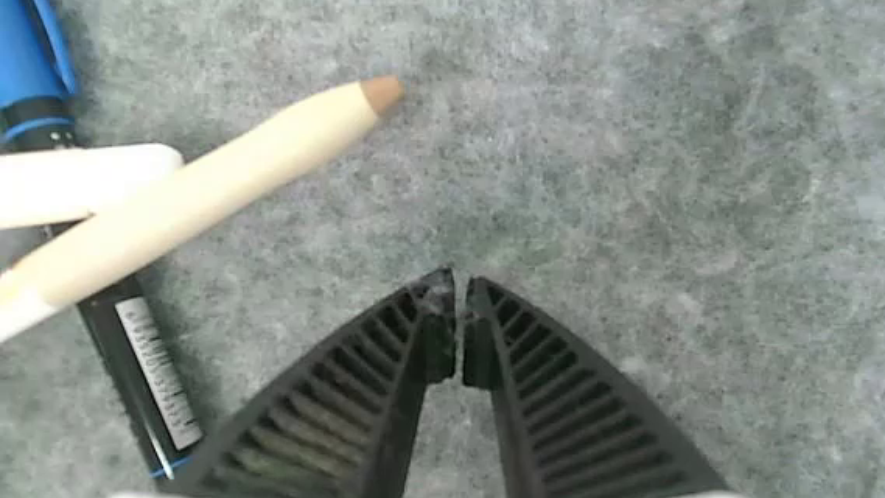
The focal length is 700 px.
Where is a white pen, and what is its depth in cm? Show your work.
Pixel: (78, 185)
Opposite edges: (87, 149), (93, 214)
Size in pixels = √((93 - 87)² + (214 - 149)²) = 65 px
Actual size ≈ 1.2 cm
Depth = focal length × actual size / size in pixels = 700 × 1.2 / 65 = 12.9 cm
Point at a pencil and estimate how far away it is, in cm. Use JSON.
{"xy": [188, 198], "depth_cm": 11.5}
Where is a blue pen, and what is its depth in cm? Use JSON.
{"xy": [31, 41], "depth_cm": 12.9}
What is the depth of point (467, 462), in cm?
13.3
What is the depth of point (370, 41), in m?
0.140
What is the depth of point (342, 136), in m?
0.118
